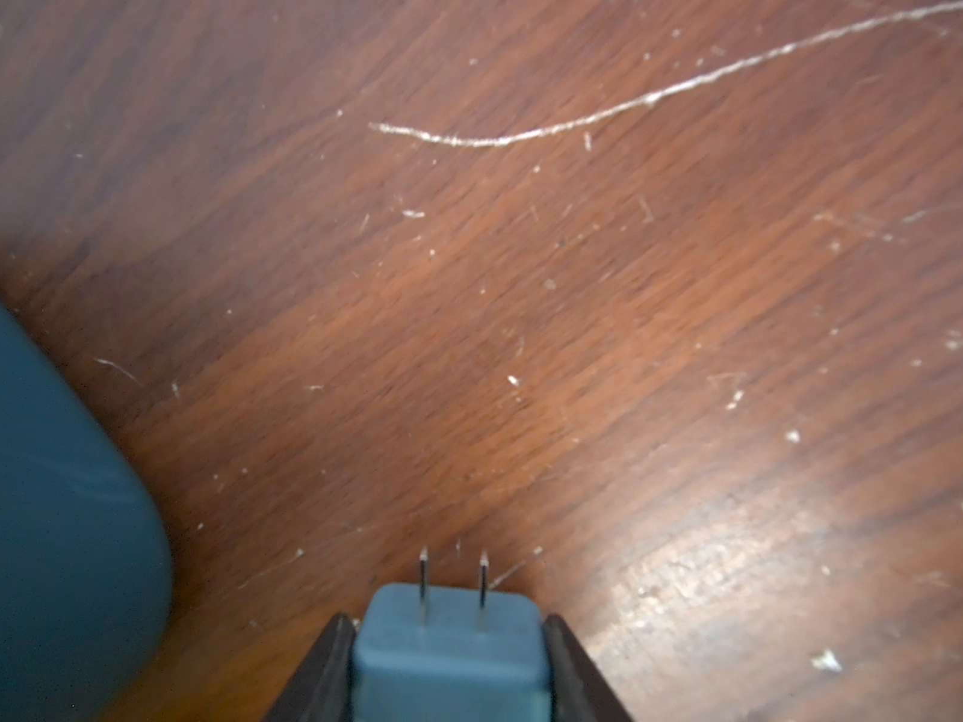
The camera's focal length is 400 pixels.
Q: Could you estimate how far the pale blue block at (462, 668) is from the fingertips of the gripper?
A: 2.5cm.
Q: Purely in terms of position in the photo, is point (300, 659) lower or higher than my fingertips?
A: Lower.
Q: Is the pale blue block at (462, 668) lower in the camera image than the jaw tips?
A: Yes.
